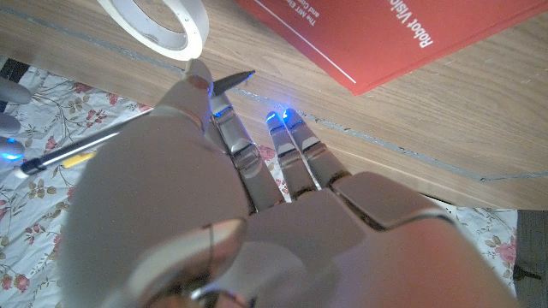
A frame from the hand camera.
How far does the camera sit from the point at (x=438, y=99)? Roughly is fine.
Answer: roughly 0.23 m
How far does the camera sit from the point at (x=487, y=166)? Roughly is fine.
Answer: roughly 0.33 m
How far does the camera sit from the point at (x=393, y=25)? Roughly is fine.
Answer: roughly 0.13 m
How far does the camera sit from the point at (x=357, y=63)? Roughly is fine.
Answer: roughly 0.16 m
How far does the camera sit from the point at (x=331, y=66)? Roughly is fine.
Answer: roughly 0.17 m
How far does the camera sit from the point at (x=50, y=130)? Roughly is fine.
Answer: roughly 0.54 m
